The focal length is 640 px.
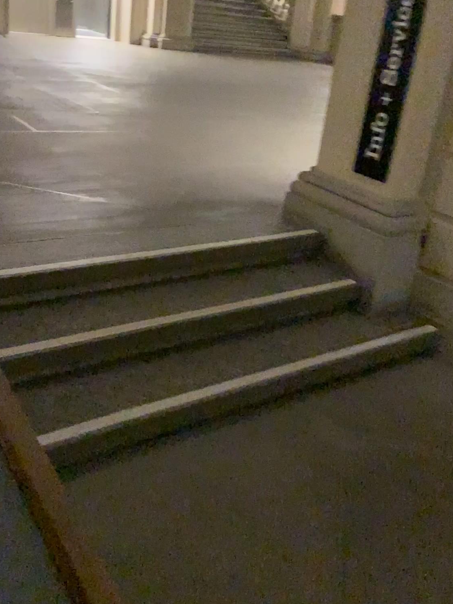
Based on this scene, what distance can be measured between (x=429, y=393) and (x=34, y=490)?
1.81 meters

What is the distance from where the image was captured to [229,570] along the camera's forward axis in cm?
181

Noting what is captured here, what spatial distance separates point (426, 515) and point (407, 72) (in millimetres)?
1786

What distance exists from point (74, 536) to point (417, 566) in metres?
1.04

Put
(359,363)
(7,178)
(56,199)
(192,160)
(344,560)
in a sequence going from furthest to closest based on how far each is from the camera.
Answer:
(192,160)
(7,178)
(56,199)
(359,363)
(344,560)

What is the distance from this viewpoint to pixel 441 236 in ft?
9.73

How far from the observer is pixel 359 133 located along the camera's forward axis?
3.08 metres

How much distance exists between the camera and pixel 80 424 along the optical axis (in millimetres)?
2060

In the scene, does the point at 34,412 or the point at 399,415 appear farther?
the point at 399,415

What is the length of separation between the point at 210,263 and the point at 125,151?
1.71 metres

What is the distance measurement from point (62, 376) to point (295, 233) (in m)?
1.39

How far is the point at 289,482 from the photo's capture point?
7.07ft

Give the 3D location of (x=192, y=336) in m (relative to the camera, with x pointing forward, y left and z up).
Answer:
(2.61, 0.14, -0.14)

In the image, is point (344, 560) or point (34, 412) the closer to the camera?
point (344, 560)

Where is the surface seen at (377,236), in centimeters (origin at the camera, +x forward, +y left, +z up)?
(295, -70, 30)

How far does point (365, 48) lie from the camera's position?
293cm

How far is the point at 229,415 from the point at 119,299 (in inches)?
24.9

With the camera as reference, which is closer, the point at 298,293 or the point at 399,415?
the point at 399,415

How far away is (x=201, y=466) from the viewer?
218cm

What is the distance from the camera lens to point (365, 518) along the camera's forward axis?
2047 millimetres

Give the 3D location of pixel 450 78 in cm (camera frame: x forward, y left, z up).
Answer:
(276, -98, 98)

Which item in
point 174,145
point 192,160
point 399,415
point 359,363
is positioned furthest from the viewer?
point 174,145

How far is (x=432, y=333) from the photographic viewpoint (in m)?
3.03
